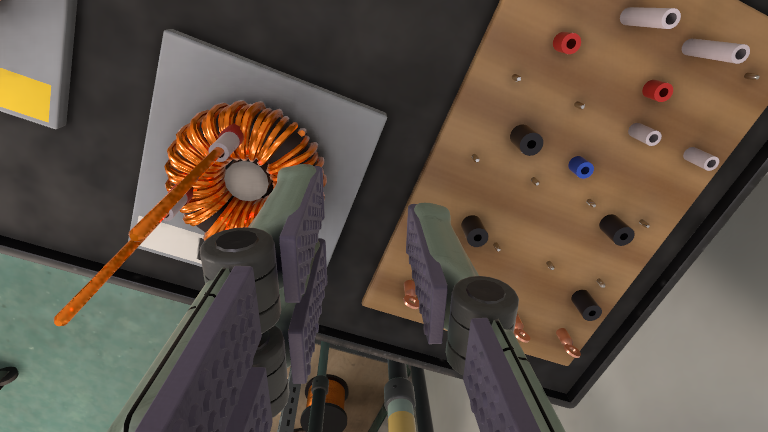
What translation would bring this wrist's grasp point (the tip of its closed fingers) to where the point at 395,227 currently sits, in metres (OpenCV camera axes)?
(0.015, -0.003, 0.216)

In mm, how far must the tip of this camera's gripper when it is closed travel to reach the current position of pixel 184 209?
195

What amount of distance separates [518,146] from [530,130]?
13 millimetres

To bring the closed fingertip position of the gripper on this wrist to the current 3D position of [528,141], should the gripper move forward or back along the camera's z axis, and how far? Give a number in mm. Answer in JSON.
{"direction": "forward", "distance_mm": 160}

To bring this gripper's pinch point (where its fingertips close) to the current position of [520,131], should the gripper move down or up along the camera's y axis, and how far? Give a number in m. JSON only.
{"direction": "up", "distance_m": 0.070}

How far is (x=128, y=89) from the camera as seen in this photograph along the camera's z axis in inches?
11.66

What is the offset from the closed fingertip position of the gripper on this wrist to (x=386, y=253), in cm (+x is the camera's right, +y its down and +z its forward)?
(0.7, 1.9, 22.0)

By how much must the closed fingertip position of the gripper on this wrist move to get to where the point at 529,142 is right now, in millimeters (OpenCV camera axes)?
(106, -63, 171)

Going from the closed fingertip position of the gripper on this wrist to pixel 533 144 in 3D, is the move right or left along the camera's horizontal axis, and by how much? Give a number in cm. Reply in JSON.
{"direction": "right", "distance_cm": 10.7}

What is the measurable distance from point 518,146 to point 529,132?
11 millimetres

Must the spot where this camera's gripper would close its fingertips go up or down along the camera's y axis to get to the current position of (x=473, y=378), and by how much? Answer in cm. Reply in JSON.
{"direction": "down", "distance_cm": 2.2}

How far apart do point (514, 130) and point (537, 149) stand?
0.075ft

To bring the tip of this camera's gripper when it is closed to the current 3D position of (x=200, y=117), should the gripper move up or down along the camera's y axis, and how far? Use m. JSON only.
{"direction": "up", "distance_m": 0.072}

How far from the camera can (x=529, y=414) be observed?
0.231ft

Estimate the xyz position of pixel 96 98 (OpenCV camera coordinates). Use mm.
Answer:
(-196, -80, 298)

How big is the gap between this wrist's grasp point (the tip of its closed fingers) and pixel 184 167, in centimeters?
18.2

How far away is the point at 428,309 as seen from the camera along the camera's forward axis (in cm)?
10.9

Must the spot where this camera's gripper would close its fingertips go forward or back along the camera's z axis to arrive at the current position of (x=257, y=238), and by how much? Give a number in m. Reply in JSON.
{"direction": "back", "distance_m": 0.041}

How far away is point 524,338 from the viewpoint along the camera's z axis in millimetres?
360

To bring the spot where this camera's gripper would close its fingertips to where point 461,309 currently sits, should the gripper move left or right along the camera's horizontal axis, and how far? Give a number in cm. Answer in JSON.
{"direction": "right", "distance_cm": 2.2}
